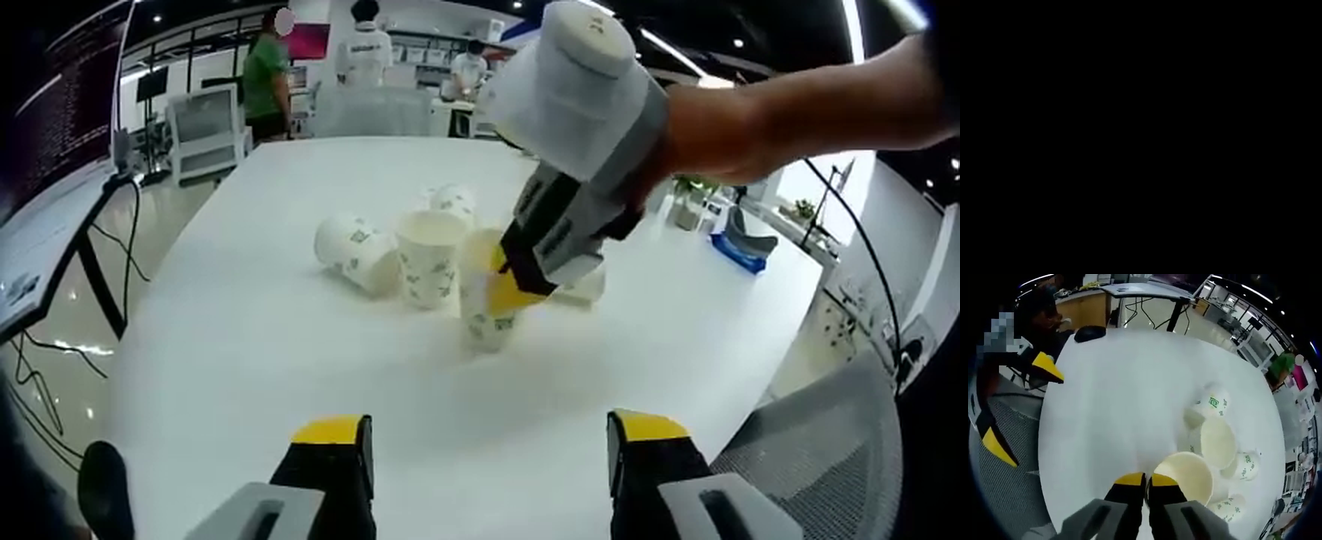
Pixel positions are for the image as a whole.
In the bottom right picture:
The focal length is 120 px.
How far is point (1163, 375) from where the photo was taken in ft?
0.835

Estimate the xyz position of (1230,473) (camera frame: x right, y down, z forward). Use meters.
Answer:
(0.166, 0.113, 0.162)

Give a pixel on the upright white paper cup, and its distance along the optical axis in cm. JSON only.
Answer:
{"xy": [1218, 441], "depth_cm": 13.0}

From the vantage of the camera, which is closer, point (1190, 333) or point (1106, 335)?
point (1106, 335)

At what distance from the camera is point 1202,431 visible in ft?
0.416

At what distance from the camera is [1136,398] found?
0.721ft

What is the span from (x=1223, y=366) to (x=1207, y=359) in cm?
8.2

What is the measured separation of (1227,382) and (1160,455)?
12.90 inches

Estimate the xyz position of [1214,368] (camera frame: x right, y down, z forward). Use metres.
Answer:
(0.227, -0.155, 0.313)

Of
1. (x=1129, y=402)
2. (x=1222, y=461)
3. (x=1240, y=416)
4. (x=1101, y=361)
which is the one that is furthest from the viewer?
(x=1240, y=416)

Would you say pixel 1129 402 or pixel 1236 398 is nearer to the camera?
pixel 1129 402

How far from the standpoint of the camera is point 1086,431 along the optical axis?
0.181 meters

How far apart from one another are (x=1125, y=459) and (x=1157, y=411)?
0.341 ft

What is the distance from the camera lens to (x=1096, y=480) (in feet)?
0.516

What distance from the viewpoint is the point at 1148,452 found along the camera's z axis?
0.189 meters

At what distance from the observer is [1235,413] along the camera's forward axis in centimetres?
26.7

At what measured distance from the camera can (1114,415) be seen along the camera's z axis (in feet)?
0.658

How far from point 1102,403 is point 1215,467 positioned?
206mm
